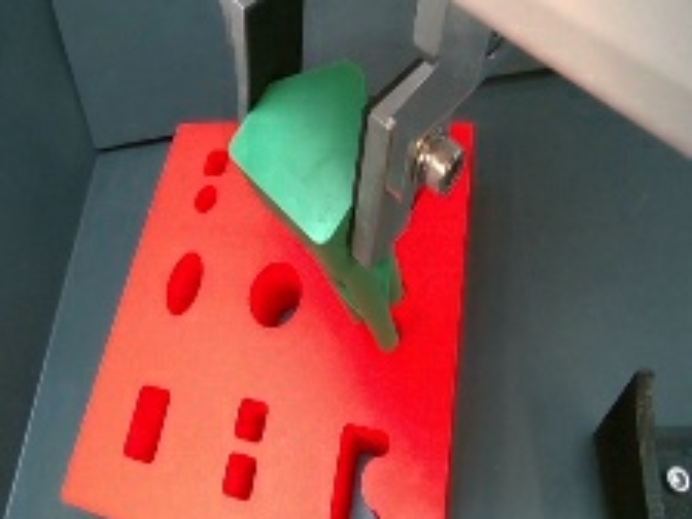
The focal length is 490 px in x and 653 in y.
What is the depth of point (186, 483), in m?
0.284
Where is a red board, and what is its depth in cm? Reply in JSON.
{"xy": [236, 409], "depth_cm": 29.2}
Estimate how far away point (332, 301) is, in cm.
29.8
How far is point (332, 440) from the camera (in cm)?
26.8
